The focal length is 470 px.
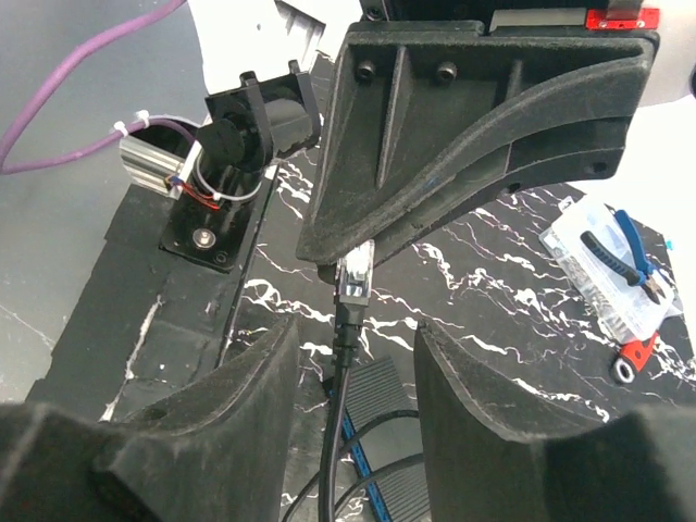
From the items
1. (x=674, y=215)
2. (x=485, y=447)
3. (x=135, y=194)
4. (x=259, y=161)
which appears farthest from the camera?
(x=674, y=215)

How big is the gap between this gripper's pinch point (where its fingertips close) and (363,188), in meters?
0.047

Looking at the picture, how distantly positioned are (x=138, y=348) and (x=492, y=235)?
0.457 meters

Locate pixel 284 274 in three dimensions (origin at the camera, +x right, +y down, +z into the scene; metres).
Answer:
(-0.063, 0.014, 0.472)

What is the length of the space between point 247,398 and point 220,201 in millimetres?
399

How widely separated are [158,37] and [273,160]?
27.8 centimetres

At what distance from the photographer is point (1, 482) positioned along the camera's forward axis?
0.033m

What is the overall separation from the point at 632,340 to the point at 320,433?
18.87 inches

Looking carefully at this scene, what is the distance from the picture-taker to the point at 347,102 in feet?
0.567

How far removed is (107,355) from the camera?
371 mm

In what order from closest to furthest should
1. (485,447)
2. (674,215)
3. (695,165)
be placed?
(485,447), (695,165), (674,215)

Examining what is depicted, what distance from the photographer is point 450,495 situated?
0.091m

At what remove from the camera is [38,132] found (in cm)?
43.0

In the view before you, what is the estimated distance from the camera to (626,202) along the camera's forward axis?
2.655ft

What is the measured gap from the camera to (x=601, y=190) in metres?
0.798

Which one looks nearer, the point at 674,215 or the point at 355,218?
the point at 355,218

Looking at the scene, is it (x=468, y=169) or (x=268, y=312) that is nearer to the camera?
(x=468, y=169)

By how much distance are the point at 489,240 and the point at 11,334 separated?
20.72 inches

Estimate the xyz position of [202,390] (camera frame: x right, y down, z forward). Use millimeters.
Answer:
(-27, 24, 88)

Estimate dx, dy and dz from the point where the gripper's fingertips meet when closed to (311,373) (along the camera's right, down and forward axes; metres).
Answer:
(-0.030, 0.085, 0.288)

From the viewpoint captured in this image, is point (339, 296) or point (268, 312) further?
point (268, 312)

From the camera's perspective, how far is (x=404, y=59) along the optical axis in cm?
16.0

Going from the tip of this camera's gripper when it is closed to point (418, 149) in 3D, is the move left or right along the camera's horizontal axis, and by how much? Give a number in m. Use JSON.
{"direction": "right", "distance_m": 0.027}

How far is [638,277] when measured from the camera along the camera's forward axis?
0.639 m

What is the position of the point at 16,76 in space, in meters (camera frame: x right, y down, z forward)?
(-0.308, -0.172, 0.445)

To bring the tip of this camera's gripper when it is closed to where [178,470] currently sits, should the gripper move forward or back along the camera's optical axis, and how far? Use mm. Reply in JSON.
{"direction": "back", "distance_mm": 95}

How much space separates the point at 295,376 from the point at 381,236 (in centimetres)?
6.0
